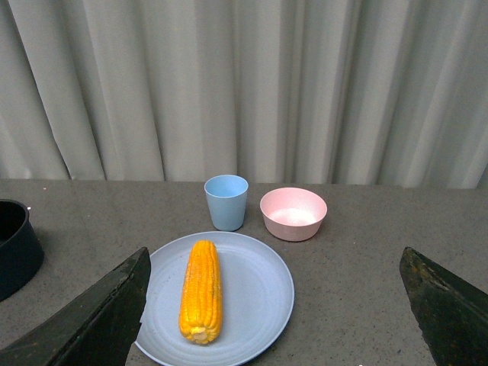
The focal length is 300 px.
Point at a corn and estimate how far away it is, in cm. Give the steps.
Pixel: (200, 308)
Edge pixels: (182, 292), (221, 292)
Size in the image = 221 - 182 = 39 px
Real size ~ 4.9 cm
Distance = focal length * real size / size in the image = 300 * 4.9 / 39 = 37.7 cm
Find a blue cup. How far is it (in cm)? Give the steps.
Pixel: (226, 191)
Edge pixels: (207, 202), (245, 202)
Size in the image = 245 - 207 = 38 px
Real size ~ 6.6 cm
Distance = focal length * real size / size in the image = 300 * 6.6 / 38 = 52.1 cm
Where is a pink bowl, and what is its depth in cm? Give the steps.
Pixel: (293, 211)
Edge pixels: (263, 214), (325, 214)
Size in the image = 325 - 263 = 62 px
Real size ~ 11.2 cm
Distance = focal length * real size / size in the image = 300 * 11.2 / 62 = 54.2 cm
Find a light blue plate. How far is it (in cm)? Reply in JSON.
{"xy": [258, 293], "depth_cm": 42.7}
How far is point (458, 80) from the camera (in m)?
0.586
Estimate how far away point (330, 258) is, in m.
0.492
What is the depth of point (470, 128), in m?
0.633
